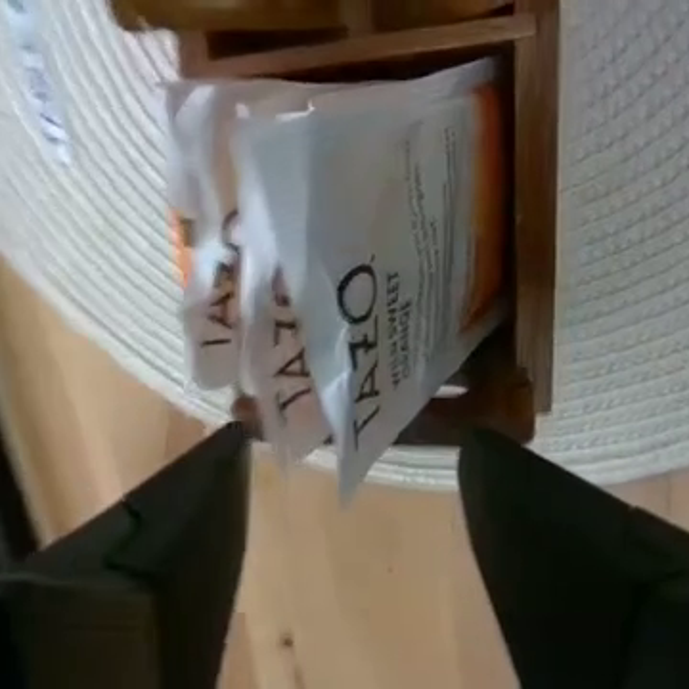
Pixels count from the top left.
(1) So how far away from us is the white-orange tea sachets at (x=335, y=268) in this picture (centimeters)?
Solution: 9.7 centimetres
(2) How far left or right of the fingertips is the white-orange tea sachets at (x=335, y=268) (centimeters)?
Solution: Left by 0.6 centimetres
